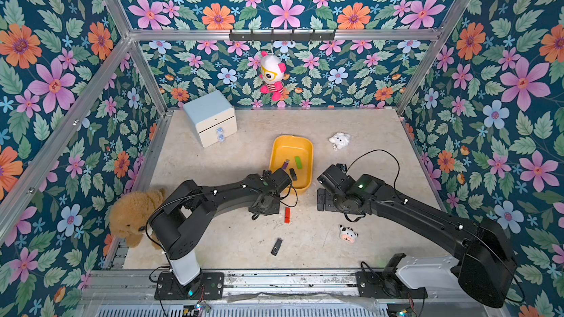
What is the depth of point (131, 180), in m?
1.017
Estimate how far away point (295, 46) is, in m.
1.015
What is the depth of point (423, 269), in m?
0.566
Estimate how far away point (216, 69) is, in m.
1.097
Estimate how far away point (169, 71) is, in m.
1.099
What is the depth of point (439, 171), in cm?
99.4
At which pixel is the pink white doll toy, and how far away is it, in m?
(273, 68), 0.983 m
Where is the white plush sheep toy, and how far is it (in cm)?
(340, 141), 106.5 cm
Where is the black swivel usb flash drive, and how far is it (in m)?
(275, 250), 0.811 m
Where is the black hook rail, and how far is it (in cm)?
(251, 36), 93.6 cm
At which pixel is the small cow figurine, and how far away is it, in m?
(347, 233), 0.826 m
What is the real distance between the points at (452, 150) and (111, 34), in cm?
131.8
